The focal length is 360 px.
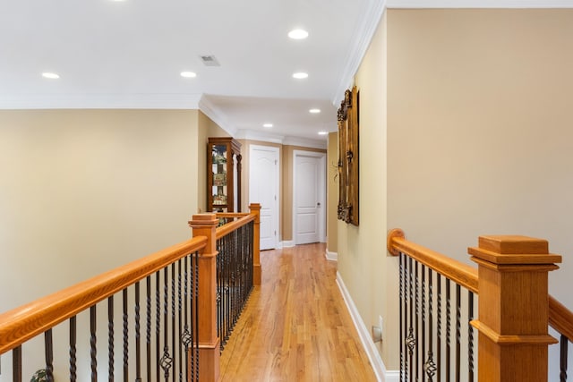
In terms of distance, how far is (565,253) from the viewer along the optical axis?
202cm

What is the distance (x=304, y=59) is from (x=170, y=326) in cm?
297

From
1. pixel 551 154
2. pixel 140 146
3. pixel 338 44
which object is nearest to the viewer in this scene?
pixel 551 154

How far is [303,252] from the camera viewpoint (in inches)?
286

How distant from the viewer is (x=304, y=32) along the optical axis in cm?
270

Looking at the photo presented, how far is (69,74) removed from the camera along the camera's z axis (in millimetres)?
3730

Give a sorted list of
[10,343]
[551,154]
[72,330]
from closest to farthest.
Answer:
[10,343] → [72,330] → [551,154]

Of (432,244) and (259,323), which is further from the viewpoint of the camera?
(259,323)

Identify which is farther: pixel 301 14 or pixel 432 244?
pixel 301 14

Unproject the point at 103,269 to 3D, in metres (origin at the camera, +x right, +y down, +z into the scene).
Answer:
(-2.31, 0.99, 4.53)

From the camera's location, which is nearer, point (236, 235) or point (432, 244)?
point (432, 244)

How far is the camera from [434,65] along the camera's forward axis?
2.07 meters

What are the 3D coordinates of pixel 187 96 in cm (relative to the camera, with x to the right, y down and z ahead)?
(-122, -117, 443)

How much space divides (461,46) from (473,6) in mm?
230

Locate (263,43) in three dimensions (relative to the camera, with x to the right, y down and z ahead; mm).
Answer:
(-185, -1198, 2912)

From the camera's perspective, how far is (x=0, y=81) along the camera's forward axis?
3971mm

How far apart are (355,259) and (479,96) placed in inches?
69.0

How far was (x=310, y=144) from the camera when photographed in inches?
334

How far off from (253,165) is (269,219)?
3.88 feet

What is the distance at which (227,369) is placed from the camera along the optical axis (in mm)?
2369

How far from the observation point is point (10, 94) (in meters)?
4.41

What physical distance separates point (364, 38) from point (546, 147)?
1365mm

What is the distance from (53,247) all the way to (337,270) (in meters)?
3.66
